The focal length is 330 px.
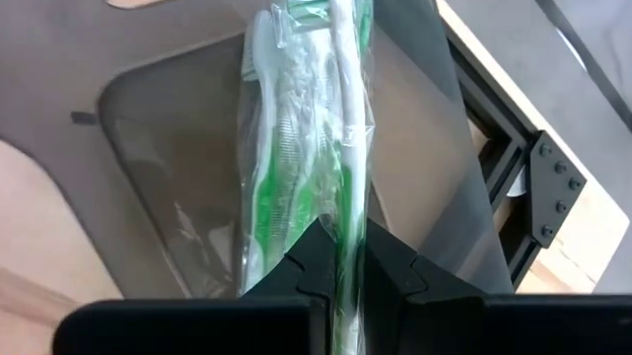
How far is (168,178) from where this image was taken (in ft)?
0.548

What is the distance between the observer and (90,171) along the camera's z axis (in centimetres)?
15.6

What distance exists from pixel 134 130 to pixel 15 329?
10.6cm

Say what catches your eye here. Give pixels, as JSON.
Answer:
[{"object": "green toothbrush", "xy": [298, 147]}]

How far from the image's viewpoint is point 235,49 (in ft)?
0.560

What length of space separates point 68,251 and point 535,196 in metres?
0.275

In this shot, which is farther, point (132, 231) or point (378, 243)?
point (132, 231)

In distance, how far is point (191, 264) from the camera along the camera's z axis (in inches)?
6.89

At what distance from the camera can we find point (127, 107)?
158 millimetres

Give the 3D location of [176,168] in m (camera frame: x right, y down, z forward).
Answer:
(-0.071, -0.004, 0.168)

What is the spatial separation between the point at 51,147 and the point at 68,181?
17 millimetres

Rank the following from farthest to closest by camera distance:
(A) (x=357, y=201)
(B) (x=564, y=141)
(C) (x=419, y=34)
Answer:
1. (B) (x=564, y=141)
2. (C) (x=419, y=34)
3. (A) (x=357, y=201)

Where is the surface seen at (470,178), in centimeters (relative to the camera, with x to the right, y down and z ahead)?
(10.6, 0.0, 22.6)

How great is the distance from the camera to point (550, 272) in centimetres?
26.8

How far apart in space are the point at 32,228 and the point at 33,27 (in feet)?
0.292

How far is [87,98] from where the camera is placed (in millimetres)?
152

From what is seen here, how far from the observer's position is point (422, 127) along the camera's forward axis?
0.692 feet

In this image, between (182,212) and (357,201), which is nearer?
(357,201)
